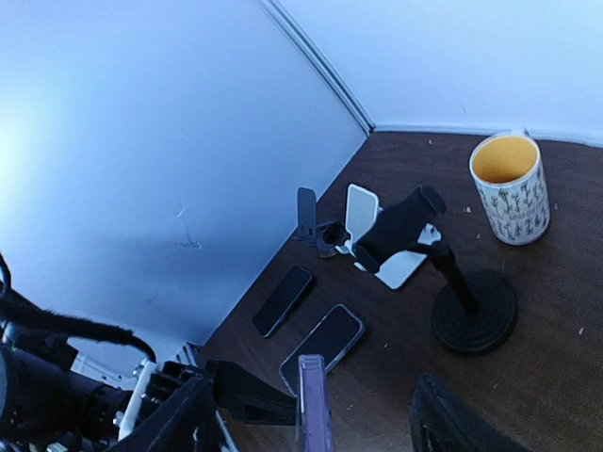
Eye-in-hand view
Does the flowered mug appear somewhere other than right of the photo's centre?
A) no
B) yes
A)
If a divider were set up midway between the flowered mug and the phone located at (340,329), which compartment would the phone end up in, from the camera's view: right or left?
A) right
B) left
B)
